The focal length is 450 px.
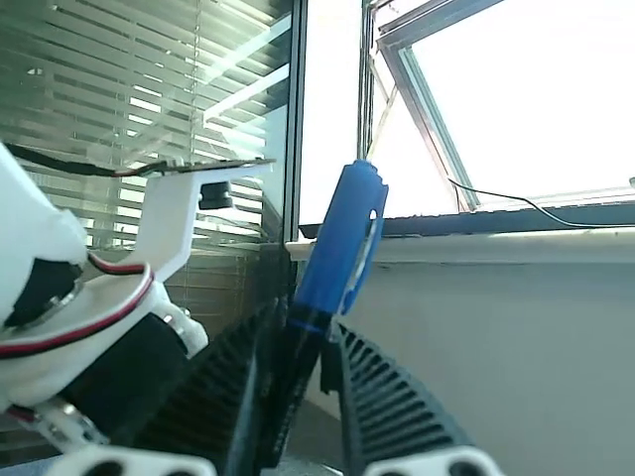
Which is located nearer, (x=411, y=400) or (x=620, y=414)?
(x=411, y=400)

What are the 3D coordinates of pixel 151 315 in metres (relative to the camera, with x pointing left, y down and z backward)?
(0.054, 0.023, -0.136)

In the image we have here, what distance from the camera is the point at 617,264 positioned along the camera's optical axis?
378mm

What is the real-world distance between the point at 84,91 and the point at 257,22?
1.044 ft

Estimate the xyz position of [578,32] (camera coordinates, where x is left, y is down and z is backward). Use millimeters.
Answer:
(-382, -315, -684)

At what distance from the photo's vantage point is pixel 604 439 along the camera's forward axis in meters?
0.391

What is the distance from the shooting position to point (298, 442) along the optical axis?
0.574 metres

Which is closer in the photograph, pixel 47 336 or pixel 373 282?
pixel 47 336

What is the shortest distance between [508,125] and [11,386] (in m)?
0.897

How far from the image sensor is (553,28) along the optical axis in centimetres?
70.4

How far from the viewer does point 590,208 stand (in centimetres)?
39.4

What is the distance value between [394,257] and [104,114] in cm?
44.1

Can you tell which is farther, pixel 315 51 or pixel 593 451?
pixel 315 51

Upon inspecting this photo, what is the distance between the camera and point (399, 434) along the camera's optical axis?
83 millimetres

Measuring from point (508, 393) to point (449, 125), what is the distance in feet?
2.073

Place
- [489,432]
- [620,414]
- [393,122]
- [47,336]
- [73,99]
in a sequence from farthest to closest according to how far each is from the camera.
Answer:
[393,122] > [73,99] > [489,432] > [620,414] > [47,336]

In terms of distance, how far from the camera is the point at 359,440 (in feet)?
0.267

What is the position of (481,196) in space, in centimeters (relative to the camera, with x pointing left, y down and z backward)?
(-34.2, -9.3, -100.3)

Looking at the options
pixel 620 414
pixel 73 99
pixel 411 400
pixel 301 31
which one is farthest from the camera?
pixel 301 31

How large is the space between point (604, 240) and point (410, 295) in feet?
0.783

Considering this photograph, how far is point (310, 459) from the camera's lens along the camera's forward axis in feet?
1.733

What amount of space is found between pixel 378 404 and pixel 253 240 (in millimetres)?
682

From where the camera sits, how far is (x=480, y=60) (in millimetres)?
815
